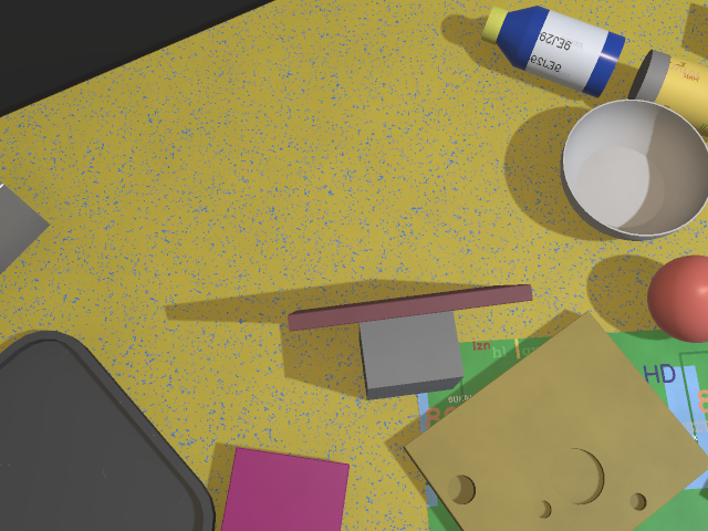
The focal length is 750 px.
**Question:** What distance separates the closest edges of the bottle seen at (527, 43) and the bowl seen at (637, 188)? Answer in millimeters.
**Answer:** 18

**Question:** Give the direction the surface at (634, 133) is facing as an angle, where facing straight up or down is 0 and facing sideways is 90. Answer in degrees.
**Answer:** 49

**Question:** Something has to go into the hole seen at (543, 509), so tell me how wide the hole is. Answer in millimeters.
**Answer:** 12

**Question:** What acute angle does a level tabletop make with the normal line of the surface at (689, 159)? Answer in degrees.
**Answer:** 24

